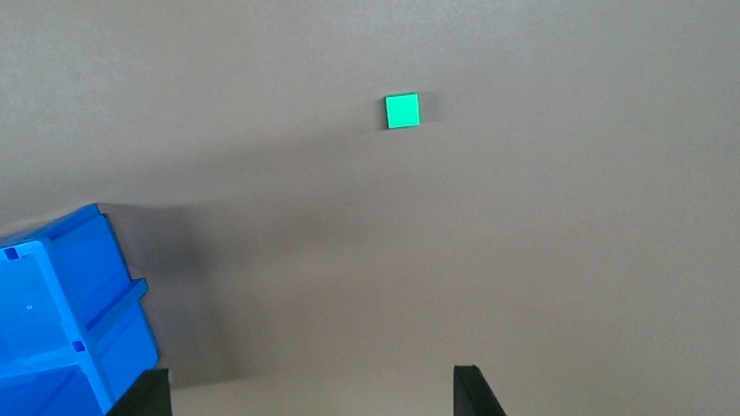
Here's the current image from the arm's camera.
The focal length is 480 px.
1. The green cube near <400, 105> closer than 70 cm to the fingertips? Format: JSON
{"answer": true}
